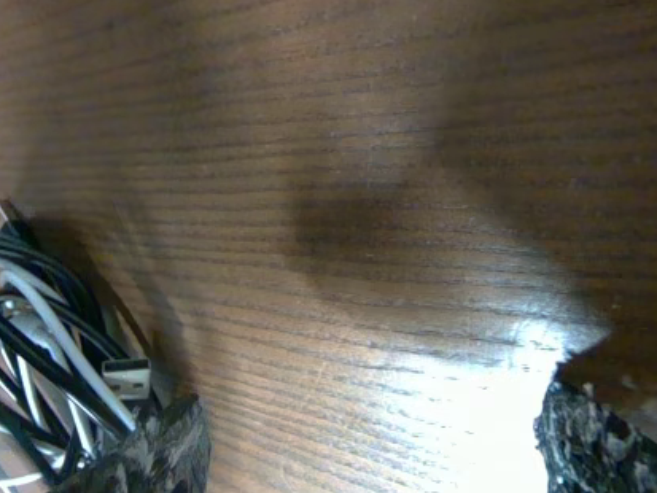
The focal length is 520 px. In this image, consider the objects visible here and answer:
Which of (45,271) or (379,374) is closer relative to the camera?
(379,374)

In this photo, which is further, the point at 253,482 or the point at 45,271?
the point at 45,271

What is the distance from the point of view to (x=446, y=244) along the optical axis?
9.7 cm

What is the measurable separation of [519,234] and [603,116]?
23 millimetres

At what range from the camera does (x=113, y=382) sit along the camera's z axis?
6.04 inches

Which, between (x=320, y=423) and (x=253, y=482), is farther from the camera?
(x=253, y=482)

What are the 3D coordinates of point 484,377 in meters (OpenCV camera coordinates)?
(0.031, 0.026, 0.100)

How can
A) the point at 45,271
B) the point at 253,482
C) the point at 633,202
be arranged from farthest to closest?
the point at 45,271 > the point at 253,482 > the point at 633,202

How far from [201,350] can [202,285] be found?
0.021 m

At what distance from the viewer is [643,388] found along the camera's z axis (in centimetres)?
8.3

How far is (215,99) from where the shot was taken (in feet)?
0.398

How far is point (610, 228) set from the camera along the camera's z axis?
80 millimetres

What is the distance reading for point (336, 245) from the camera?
11.2 cm

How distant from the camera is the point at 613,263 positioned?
0.081m

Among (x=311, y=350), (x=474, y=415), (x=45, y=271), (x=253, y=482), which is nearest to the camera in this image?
(x=474, y=415)

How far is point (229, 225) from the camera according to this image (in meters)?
0.129

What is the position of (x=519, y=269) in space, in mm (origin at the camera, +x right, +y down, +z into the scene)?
(34, 4, 90)

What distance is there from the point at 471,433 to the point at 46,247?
6.06 inches

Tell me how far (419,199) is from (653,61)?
0.044 meters

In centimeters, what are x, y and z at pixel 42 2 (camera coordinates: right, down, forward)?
(-7.9, -6.7, 14.8)

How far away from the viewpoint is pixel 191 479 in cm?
10.0

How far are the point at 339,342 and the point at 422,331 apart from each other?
0.073 ft
